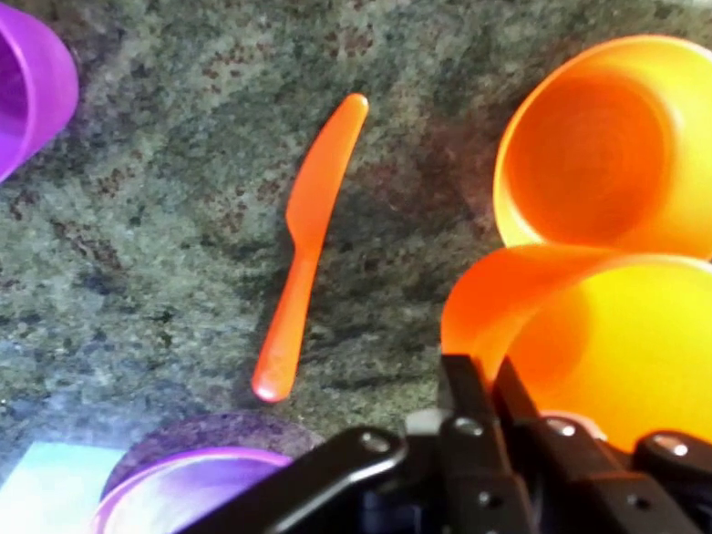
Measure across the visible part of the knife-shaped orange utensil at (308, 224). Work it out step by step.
True size ≈ 16.7 cm
Edge pixels: (261, 399), (343, 100)
Size in the image = √((343 − 261)² + (399 − 100)²) = 310 px
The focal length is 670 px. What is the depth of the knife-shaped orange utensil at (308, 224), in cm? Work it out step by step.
Depth = focal length × true size ÷ size in the image = 670 × 16.7 ÷ 310 = 36.1 cm
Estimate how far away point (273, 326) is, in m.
0.368
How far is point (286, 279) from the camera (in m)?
0.362
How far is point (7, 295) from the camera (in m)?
0.358
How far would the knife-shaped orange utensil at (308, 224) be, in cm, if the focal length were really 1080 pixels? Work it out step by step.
Depth = focal length × true size ÷ size in the image = 1080 × 16.7 ÷ 310 = 58.2 cm
